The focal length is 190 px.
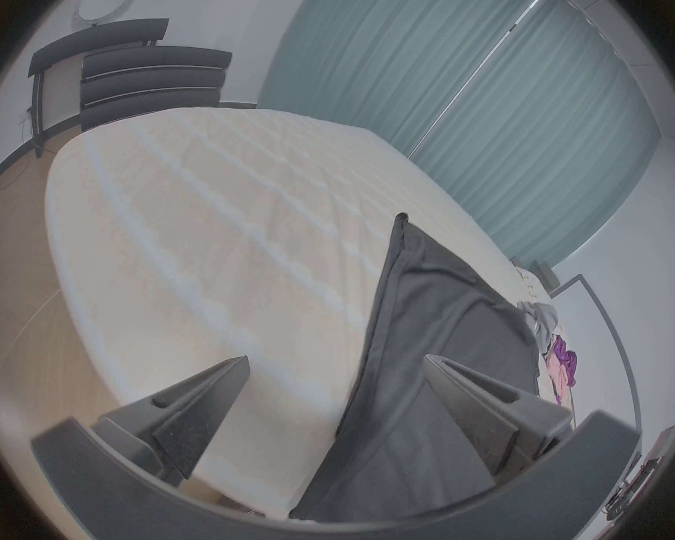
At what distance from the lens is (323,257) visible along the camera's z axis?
0.200 meters

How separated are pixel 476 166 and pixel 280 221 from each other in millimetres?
1663

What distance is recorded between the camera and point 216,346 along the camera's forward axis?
0.349ft

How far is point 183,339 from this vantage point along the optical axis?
3.82 inches

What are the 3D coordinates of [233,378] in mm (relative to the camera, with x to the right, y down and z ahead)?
(-50, 52, 78)

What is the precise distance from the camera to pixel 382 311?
19.5cm

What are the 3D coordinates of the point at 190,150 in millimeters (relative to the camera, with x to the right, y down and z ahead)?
(-194, -157, 186)

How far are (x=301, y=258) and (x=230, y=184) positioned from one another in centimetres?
12.4

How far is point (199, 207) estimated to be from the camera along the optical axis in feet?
0.502

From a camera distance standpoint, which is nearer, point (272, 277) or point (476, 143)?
point (272, 277)

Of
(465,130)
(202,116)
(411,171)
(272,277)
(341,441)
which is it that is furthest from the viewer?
(465,130)

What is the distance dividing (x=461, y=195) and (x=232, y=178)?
5.528ft

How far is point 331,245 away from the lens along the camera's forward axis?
21.7cm

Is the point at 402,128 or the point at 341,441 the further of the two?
the point at 402,128

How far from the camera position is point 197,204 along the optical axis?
15.3 cm

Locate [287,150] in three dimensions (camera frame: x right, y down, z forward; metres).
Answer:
(-0.093, -0.222, 0.310)

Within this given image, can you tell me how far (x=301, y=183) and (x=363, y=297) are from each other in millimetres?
188

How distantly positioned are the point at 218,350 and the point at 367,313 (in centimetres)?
13.5

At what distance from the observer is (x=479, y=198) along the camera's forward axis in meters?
1.274

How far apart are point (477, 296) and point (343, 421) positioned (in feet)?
1.222

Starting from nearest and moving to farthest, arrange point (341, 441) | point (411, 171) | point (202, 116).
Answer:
point (341, 441), point (202, 116), point (411, 171)

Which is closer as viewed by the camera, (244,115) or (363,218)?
(363,218)

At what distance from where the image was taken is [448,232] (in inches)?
20.08
